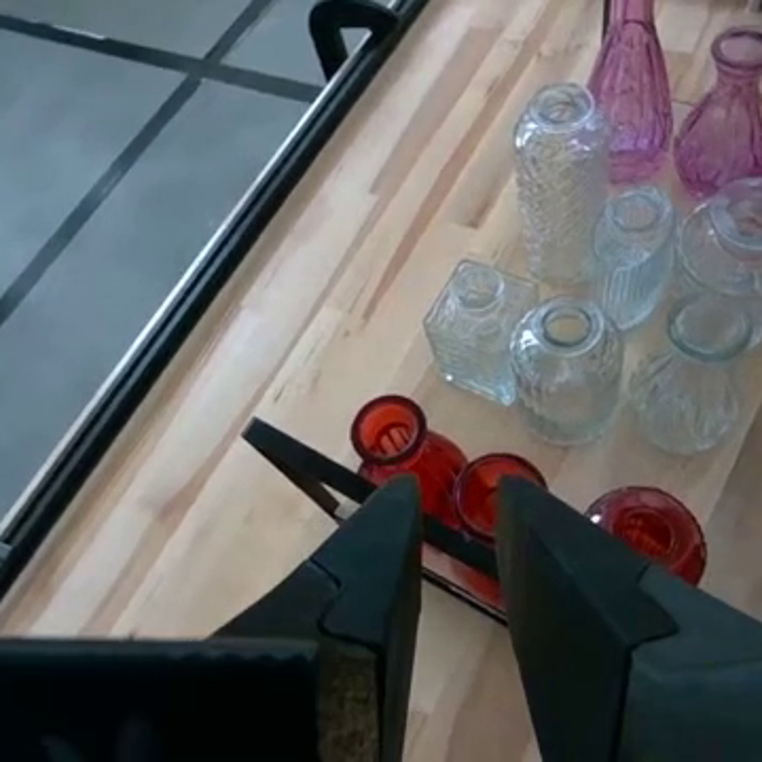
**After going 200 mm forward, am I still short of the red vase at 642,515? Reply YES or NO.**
NO

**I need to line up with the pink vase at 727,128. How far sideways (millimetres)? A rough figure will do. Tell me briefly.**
Estimate: 191 mm to the right.

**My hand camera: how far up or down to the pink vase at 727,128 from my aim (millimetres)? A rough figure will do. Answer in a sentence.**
Nudge it 62 mm up.

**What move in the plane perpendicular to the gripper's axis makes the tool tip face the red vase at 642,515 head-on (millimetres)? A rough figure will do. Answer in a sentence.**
It needs 82 mm to the right and 83 mm down.

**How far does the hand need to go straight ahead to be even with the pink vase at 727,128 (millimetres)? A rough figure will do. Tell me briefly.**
Approx. 361 mm.

